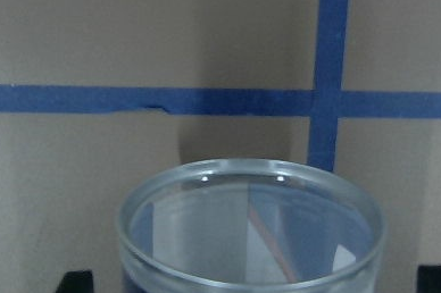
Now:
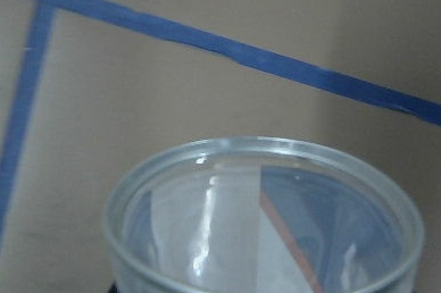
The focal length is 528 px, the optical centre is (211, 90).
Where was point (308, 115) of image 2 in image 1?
[25, 148]
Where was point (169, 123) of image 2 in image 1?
out of view
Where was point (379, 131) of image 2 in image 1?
[123, 143]
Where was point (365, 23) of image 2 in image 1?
[50, 10]
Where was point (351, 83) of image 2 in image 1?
[64, 93]
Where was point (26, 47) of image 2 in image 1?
out of view
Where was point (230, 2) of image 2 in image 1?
out of view
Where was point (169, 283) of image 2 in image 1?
moved
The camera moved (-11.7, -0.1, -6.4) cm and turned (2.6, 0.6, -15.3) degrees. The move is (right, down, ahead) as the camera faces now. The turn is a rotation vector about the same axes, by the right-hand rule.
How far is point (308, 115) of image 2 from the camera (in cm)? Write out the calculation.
In image 1: (25, 148)
Lens distortion: small
Without the rotation = (25, 148) rotated by (-2.6, -0.6, 15.3) degrees = (6, 120)
Shift in x = 6 − 308 = -302 px
Pixels from centre = 6 − 211 = -205 px
Depth = (focal length × move right − pixels from centre × move ahead) / shift = (528 × (-11.7) − (-205) × (-6.4)) / (-302) = (-6177.6 − 1312) / (-302) = -7489.6 / (-302) = 24.8 cm
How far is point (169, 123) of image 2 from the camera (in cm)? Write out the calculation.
In image 1: out of view, so can't triangulate
Estimated depth ≈ 24.9 cm
